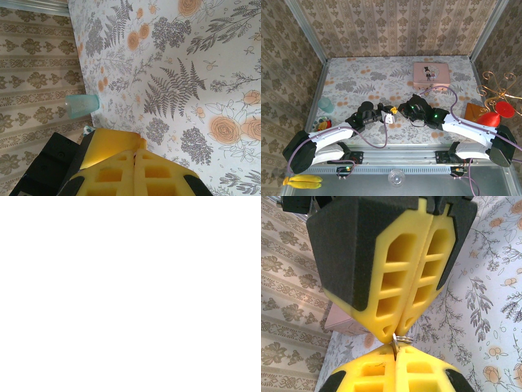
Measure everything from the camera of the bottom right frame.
The key at x=394, y=341 sideways from the fingers: how far in centimetres? Use a full sentence.
Seen from the wrist camera, the key at x=394, y=341 is offset from the fingertips by 0.1 cm to the left.
What's the z-distance of the key at x=394, y=341 from the camera in centimetres? Use a full sentence.
The camera sees the key at x=394, y=341 at a depth of 7.8 cm.
Please report the up or down distance, in the wrist camera image, between the gripper's pointing line and the key at x=394, y=341. (Unit: centimetres) Use a full sentence.
The end-effector-frame vertical offset from the gripper line to the key at x=394, y=341 comes out to 1.7 cm up.
